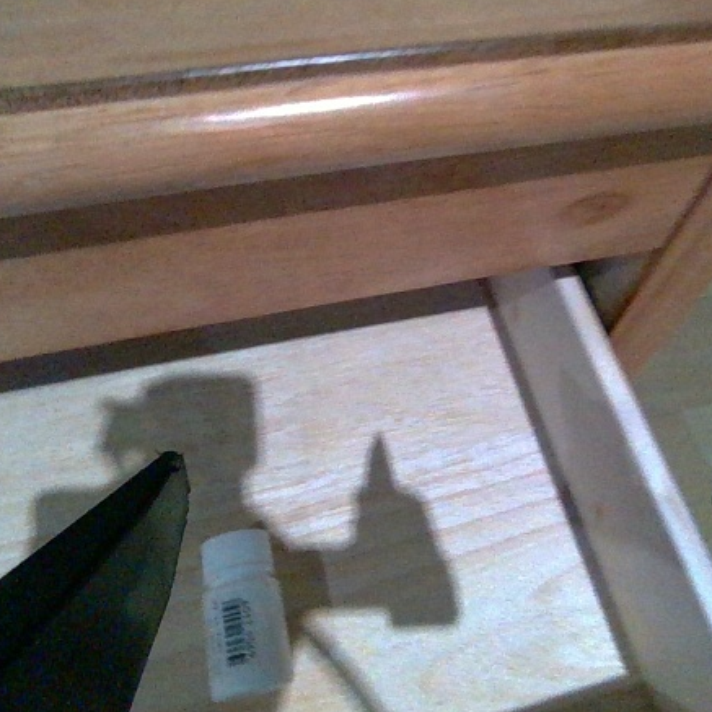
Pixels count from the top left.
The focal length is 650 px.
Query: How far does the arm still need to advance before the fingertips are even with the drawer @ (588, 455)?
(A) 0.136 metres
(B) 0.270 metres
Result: (A)
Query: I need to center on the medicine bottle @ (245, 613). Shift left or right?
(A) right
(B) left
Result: (B)
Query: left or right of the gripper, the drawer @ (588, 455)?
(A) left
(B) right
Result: (B)
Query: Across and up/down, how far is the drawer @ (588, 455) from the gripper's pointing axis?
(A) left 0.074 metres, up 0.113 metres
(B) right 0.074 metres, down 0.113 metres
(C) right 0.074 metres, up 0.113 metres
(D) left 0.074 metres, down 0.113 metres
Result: (B)
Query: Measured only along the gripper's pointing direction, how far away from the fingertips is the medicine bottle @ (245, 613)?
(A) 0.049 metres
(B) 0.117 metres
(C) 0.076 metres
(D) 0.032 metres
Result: (C)
